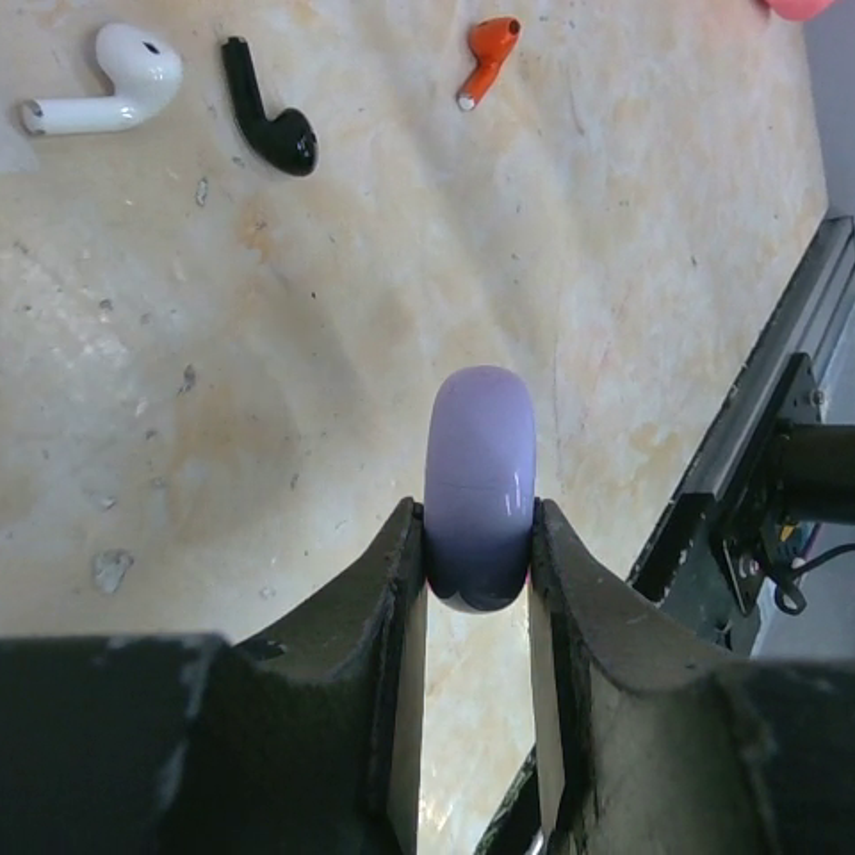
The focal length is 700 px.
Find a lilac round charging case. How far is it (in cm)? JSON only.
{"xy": [483, 485], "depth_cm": 12.0}
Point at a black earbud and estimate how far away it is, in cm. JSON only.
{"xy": [278, 139], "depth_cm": 16.3}
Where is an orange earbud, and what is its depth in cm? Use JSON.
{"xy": [488, 54], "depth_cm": 22.3}
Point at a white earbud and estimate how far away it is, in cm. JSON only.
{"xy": [145, 75], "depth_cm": 13.6}
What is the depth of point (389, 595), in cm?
9.4
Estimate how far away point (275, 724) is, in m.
0.05
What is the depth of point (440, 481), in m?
0.12
